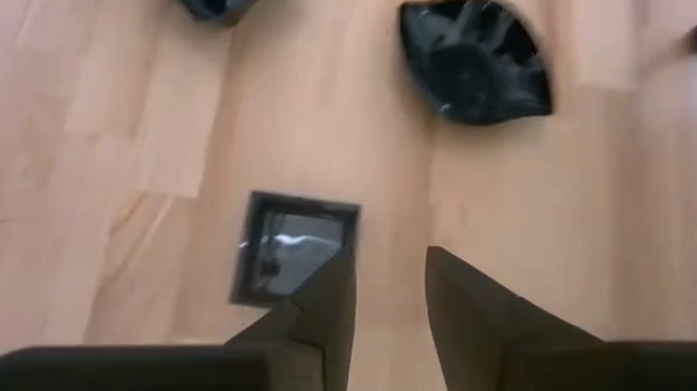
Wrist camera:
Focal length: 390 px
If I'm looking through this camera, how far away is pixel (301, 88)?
The camera is 10.0 inches from pixel (301, 88).
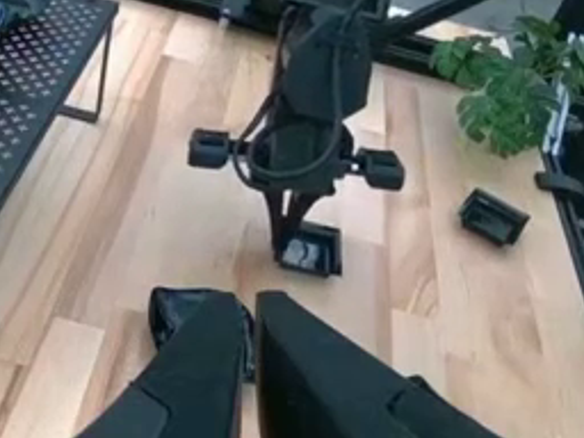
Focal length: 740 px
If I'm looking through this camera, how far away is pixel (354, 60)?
The camera is 20.7 inches from pixel (354, 60).
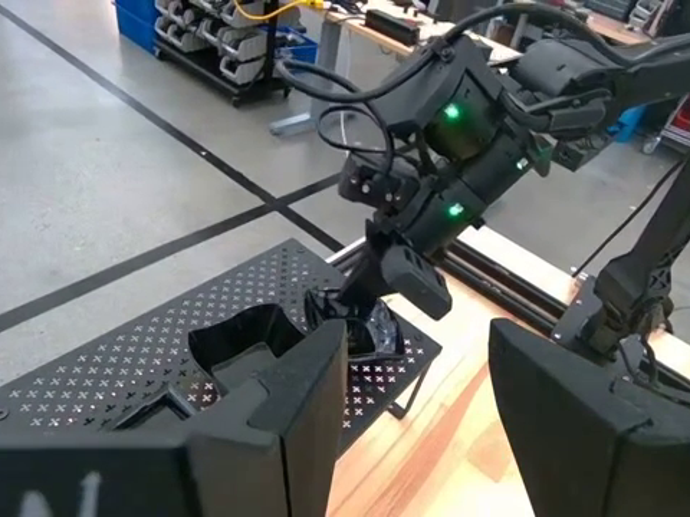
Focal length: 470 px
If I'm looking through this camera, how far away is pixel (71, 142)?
The camera is 93.6 inches from pixel (71, 142).
